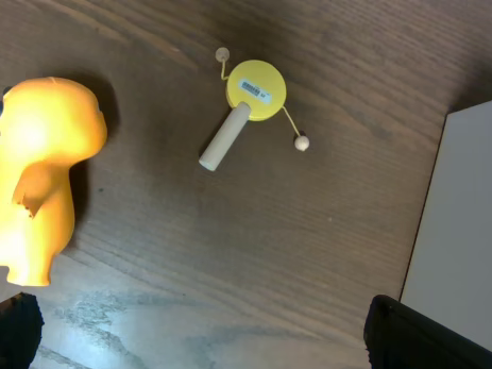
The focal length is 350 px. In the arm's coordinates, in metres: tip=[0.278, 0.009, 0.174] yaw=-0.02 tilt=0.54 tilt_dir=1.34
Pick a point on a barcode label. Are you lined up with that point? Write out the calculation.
Barcode label: at (249, 86)
Spot straight below the gripper: (168, 248)
Offset right in the picture ≈ 0.062 m
Offset up in the picture ≈ 0.132 m
Picture right, in the arm's axes = (cos(yaw), sin(yaw)) = (cos(-0.02), sin(-0.02)) = (1.000, -0.020)
Picture up, in the arm's axes = (-sin(yaw), cos(yaw)) = (0.020, 1.000)
Move = offset right × picture right + offset up × picture up = 0.062 × (1.000, -0.020) + 0.132 × (0.020, 1.000) = (0.065, 0.131) m
Goal = tip + move = (0.278, 0.009) + (0.065, 0.131) = (0.343, 0.140) m
Length of the move = √(0.065² + 0.131²) = 0.146 m
Lined up (within 0.02 m)? 0.146 ≥ 0.02, so no
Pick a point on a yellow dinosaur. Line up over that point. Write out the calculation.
Yellow dinosaur: at (50, 136)
Spot straight below the gripper: (168, 248)
Offset right in the picture ≈ -0.078 m
Offset up in the picture ≈ 0.075 m
Picture right, in the arm's axes = (cos(yaw), sin(yaw)) = (cos(-0.02), sin(-0.02)) = (1.000, -0.020)
Picture up, in the arm's axes = (-sin(yaw), cos(yaw)) = (0.020, 1.000)
Move = offset right × picture right + offset up × picture up = -0.078 × (1.000, -0.020) + 0.075 × (0.020, 1.000) = (-0.076, 0.077) m
Goal = tip + move = (0.278, 0.009) + (-0.076, 0.077) = (0.202, 0.086) m
Length of the move = √((-0.076)² + 0.077²) = 0.108 m
Lined up before moving (within 0.02 m)? 0.108 ≥ 0.02, so no
